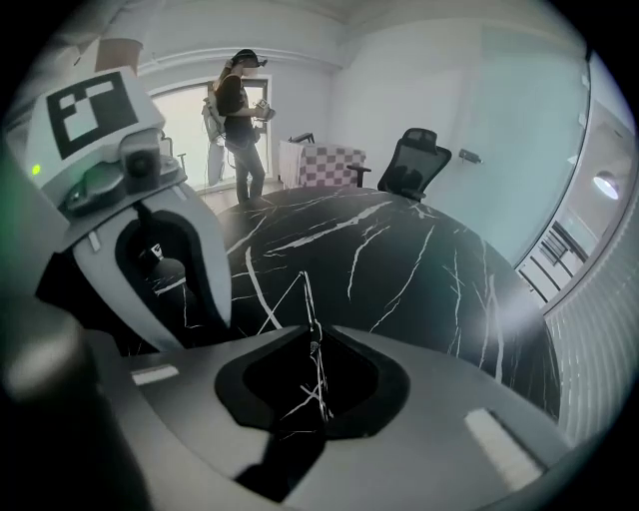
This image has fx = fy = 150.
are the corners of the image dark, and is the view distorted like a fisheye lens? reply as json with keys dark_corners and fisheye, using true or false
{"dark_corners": true, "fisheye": true}
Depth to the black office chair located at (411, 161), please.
The black office chair located at (411, 161) sits about 1082 millimetres away.
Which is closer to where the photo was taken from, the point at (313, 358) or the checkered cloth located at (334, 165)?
The point at (313, 358) is closer.
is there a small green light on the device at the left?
yes, there is
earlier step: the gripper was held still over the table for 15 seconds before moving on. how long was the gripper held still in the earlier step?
15 seconds
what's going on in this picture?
a wide-angle gripper camera looks across a black marble-patterned table with white veins, with another gripper-like device on the left and a person standing near a bright window in the background.
